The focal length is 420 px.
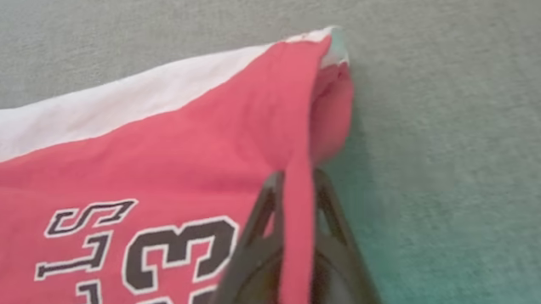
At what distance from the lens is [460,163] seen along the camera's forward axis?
137 millimetres

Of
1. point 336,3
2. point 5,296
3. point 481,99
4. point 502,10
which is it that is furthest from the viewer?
point 336,3

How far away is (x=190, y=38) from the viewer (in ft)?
0.685

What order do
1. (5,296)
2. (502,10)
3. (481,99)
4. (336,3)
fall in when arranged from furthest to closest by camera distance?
(336,3) > (502,10) > (481,99) > (5,296)

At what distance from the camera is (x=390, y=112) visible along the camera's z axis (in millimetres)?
155

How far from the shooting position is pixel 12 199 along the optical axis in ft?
0.454

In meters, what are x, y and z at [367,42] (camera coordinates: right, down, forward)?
(0.042, -0.047, 0.178)

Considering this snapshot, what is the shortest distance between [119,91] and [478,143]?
13.6cm

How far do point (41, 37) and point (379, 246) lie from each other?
226 millimetres

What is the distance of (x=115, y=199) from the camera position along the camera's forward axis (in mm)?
128

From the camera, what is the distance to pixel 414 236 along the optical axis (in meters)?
0.128

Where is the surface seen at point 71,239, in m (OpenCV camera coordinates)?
(-0.057, 0.025, 0.122)

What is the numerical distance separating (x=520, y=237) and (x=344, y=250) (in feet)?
0.249

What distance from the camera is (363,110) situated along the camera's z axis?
158mm

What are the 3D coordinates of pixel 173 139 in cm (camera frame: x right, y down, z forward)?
(-3.1, -0.4, 13.4)

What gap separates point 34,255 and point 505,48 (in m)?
0.180

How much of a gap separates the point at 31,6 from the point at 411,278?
0.955 feet

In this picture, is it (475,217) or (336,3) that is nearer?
(475,217)

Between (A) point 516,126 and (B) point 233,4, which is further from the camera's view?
(B) point 233,4

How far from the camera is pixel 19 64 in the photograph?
0.233 m

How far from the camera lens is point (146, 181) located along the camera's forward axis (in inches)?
5.17

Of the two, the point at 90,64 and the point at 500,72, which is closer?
the point at 500,72
